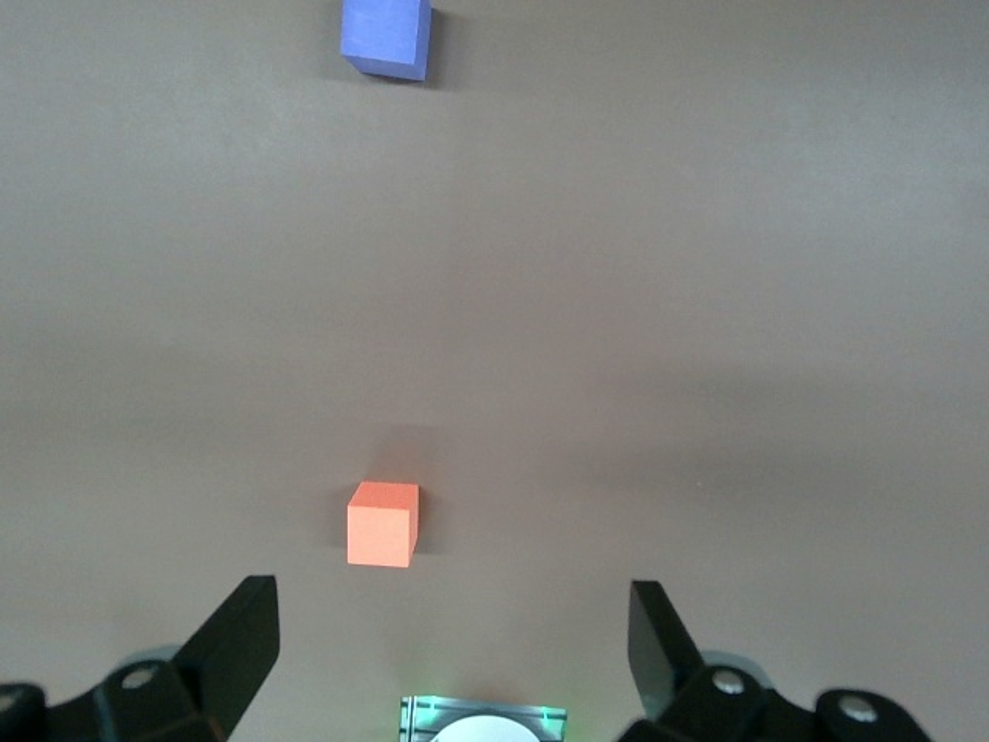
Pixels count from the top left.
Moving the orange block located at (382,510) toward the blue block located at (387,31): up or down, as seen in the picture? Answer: up
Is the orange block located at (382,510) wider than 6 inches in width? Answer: no
